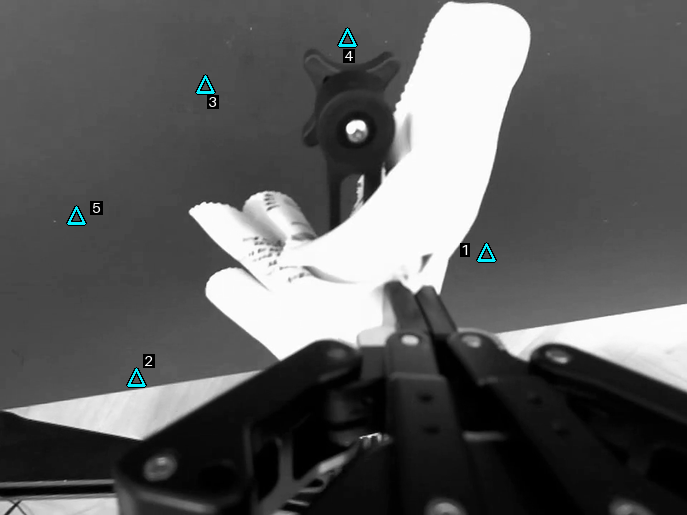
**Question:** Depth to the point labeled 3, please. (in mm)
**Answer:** 379 millimeters

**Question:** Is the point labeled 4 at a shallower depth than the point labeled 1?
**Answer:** yes

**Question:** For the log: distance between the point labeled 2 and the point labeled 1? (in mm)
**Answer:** 359 millimeters

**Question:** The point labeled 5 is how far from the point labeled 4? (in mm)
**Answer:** 259 millimeters

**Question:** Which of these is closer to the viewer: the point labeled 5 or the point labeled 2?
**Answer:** the point labeled 5

